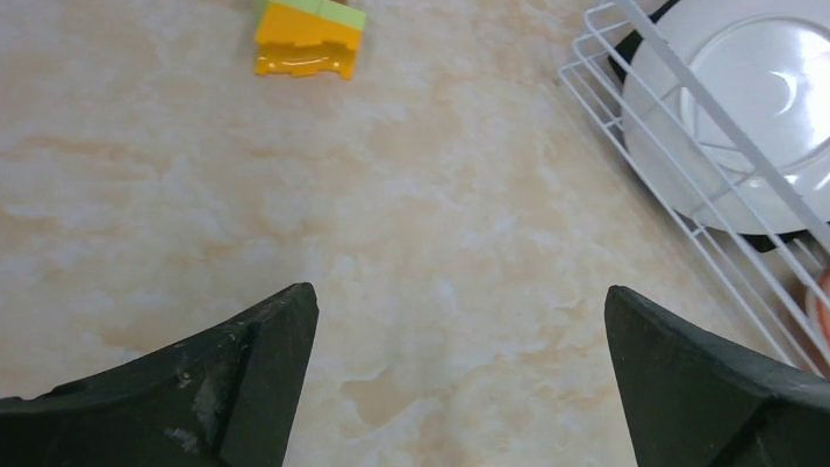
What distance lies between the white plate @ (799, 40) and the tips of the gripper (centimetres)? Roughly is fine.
Estimated at 34cm.
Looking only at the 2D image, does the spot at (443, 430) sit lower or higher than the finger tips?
In the 2D image, the spot at (443, 430) appears lower than the finger tips.
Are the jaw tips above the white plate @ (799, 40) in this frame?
No.
